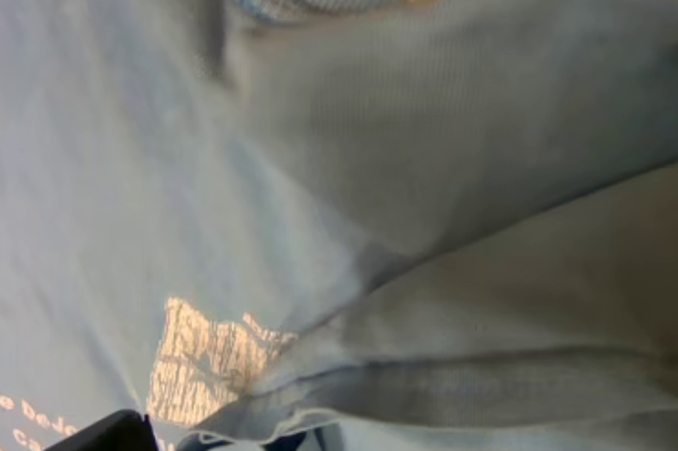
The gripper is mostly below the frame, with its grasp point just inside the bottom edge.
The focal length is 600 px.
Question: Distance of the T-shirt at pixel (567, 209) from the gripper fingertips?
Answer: 5.4 cm

